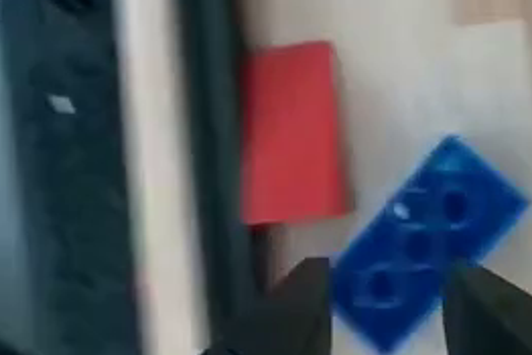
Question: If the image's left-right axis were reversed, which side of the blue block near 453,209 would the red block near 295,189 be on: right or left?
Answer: right

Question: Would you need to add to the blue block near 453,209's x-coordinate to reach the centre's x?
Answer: no

